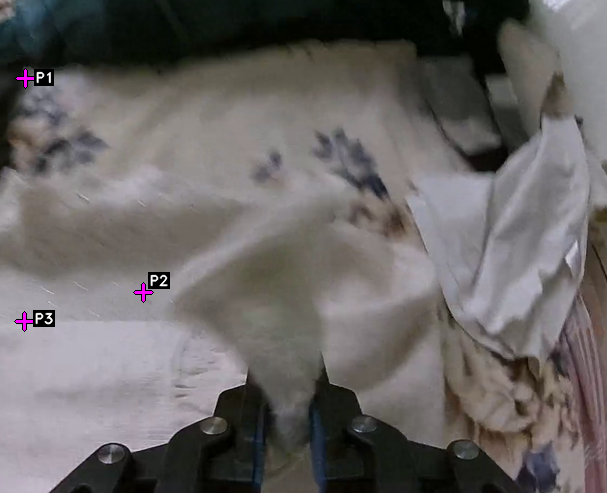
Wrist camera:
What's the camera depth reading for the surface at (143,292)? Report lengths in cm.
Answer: About 17.4 centimeters from the camera.
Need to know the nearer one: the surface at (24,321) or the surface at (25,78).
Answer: The surface at (24,321), by the look of it.
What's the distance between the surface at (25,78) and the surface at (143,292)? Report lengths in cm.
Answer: I'd say 31.0 centimeters.
